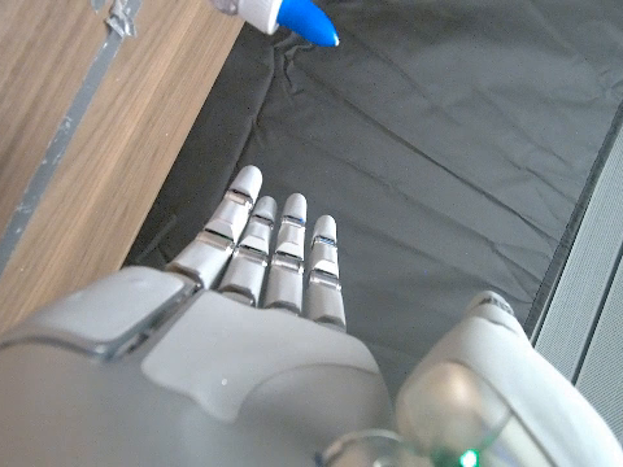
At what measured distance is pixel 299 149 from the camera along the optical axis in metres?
0.535

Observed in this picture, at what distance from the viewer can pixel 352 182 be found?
562 millimetres

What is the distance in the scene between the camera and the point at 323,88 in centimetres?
54.0

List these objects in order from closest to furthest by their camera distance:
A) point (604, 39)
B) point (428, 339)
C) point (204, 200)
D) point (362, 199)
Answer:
point (204, 200) < point (362, 199) < point (428, 339) < point (604, 39)

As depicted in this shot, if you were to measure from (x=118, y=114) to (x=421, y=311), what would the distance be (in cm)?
59.7

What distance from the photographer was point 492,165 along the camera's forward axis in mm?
635

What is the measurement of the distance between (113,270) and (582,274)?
125.3 cm

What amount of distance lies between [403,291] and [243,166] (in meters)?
0.394

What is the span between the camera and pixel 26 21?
15.9 centimetres

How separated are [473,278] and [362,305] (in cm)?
27.2

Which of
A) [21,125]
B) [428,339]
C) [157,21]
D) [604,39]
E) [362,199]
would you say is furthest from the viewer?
[604,39]

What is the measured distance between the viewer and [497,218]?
2.120 ft

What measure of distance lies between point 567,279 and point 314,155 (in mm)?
918

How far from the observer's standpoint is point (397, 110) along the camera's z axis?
0.575 m

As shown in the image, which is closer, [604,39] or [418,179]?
[418,179]

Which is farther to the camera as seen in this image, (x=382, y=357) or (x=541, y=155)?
(x=541, y=155)

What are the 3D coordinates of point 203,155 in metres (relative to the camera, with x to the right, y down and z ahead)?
(-0.182, -0.122, 0.499)

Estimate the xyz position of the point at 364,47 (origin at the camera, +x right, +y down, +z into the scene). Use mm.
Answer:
(101, -325, 554)

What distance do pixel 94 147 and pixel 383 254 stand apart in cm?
48.3

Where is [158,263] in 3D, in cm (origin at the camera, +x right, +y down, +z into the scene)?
(-25.6, 4.8, 49.3)

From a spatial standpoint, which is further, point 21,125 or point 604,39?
point 604,39

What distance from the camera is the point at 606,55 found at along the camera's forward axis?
0.695m

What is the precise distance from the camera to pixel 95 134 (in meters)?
0.253
